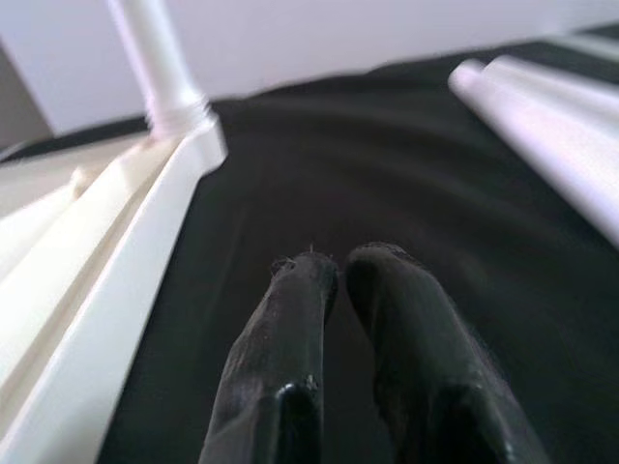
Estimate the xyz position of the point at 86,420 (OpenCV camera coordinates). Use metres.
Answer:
(-0.083, 0.072, 0.148)

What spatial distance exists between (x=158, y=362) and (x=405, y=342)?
0.152 m

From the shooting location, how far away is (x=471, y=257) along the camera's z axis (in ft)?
0.690

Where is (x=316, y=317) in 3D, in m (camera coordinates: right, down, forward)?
(0.001, 0.016, 0.068)

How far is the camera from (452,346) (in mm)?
61

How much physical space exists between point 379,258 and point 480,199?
0.192 m

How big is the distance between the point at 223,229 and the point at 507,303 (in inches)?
7.27

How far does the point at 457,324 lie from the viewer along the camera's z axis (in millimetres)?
66

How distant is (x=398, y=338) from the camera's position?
0.068 metres

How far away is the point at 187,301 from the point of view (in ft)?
0.716

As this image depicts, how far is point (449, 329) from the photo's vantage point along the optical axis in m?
0.064

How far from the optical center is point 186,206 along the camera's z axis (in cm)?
30.6

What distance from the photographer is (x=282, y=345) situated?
0.201 ft

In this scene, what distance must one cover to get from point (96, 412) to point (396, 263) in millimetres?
141

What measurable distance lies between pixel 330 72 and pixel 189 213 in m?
0.330

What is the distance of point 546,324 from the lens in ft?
0.548

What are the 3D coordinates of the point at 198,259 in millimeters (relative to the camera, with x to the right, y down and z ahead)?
(-70, 20, 252)

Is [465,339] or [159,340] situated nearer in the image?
[465,339]

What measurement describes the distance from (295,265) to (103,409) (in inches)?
4.91
